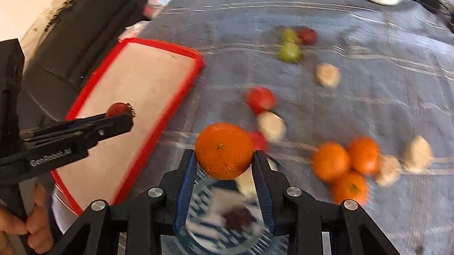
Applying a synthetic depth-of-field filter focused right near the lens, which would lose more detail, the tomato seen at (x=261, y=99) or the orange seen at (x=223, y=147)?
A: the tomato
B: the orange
A
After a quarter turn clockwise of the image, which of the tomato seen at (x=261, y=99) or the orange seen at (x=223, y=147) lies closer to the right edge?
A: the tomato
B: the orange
A
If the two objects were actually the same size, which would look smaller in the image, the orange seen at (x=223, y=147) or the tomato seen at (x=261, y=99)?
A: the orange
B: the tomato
B
